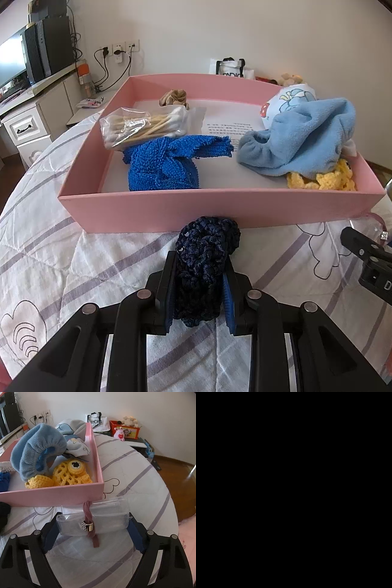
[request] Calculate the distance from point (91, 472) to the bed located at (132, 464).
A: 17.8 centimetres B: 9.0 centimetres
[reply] B
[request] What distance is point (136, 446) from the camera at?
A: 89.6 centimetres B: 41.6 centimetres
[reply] A
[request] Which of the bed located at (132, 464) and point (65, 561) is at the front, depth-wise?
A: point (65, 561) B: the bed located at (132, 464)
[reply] A
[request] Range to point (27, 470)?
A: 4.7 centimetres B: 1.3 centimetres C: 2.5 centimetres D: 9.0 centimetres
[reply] D
